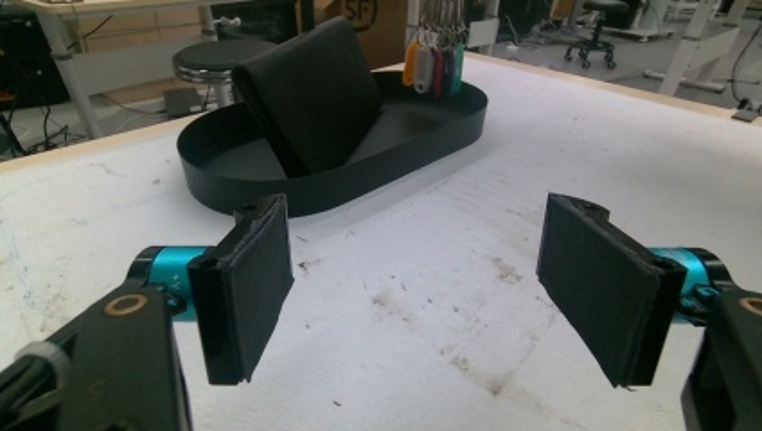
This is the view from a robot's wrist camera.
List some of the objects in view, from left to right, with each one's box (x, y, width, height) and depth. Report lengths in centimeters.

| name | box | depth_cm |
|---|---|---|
| black round stool | [173, 40, 104, 66] | 100.9 |
| black oval tray | [178, 72, 309, 145] | 32.1 |
| black wallet | [232, 16, 151, 162] | 29.5 |

